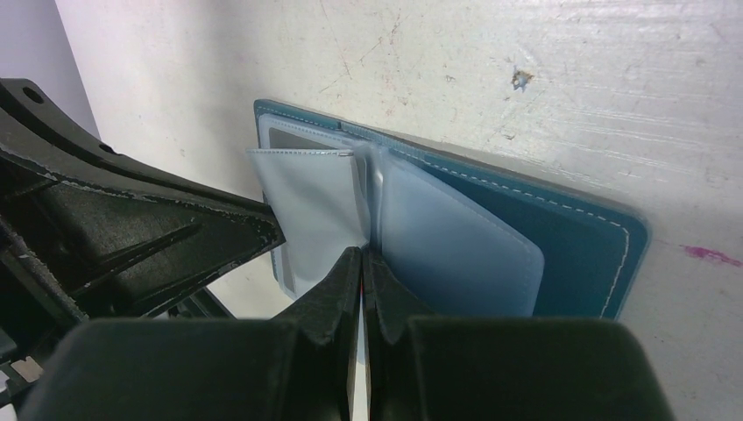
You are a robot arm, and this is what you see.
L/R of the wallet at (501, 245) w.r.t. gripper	Right.
